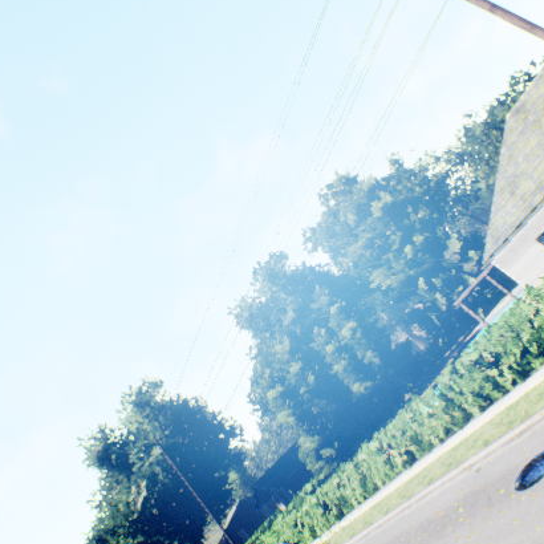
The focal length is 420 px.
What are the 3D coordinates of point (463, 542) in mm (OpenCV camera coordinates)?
(3736, 5230, 8216)

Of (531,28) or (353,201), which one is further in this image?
(353,201)

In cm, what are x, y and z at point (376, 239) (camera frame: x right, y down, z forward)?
(1283, -397, 5144)

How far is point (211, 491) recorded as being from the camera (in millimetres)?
48632

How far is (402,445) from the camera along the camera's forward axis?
16996mm

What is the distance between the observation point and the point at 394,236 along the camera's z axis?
162 feet

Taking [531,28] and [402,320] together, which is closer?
[531,28]

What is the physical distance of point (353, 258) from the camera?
53.2 m

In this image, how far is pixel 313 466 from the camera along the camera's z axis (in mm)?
38904

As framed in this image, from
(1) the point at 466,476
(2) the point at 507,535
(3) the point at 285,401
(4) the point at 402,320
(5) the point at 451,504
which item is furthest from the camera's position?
(4) the point at 402,320

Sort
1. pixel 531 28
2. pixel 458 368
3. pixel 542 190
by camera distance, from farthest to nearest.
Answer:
pixel 542 190 > pixel 458 368 > pixel 531 28

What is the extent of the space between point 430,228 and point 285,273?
2140cm

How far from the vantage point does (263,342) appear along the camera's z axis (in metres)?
64.7

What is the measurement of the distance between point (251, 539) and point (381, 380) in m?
33.3

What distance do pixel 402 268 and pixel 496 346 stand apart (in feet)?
123

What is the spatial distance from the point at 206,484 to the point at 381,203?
3847 cm

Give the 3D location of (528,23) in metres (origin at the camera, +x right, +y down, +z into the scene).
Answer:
(5.87, -5.66, 9.47)

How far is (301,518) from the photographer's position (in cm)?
2346

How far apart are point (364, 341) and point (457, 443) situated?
35.7 meters

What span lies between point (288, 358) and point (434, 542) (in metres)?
34.8

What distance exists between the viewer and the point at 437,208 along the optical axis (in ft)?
170

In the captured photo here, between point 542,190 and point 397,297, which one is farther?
point 397,297

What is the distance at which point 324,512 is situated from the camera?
23535 millimetres
